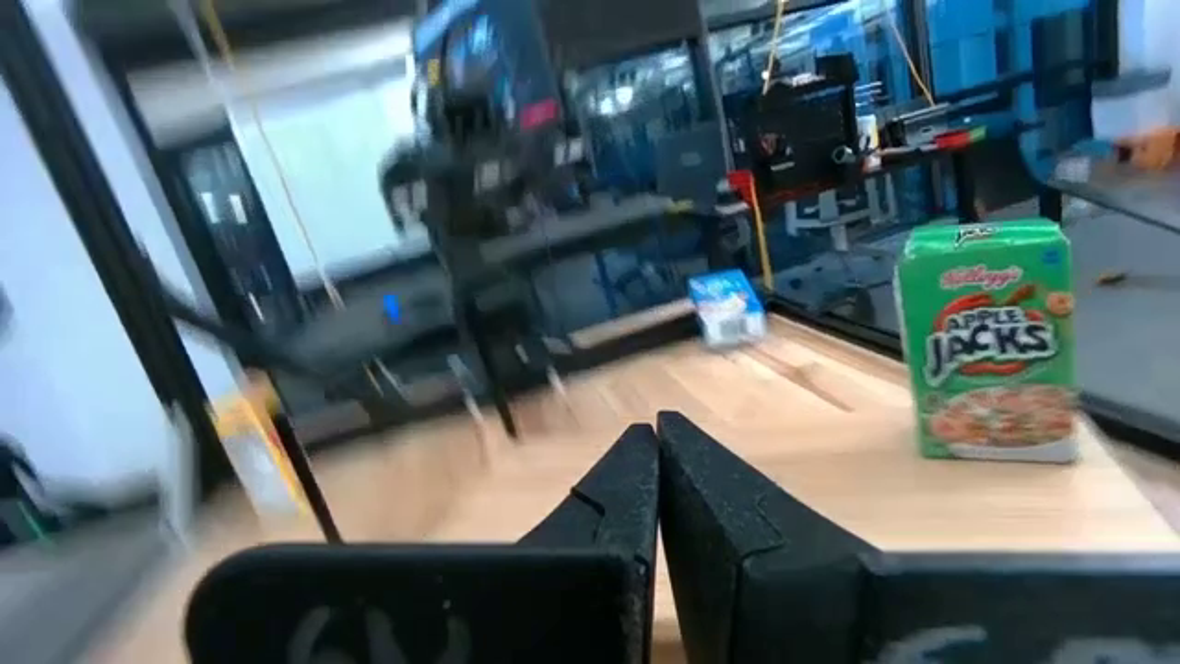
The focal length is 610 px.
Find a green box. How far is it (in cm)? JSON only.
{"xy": [985, 277], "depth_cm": 30.4}
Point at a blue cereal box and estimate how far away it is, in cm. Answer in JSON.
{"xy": [731, 314], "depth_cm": 71.2}
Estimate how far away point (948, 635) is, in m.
0.037
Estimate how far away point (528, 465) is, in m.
0.469
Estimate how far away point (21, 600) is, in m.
0.566
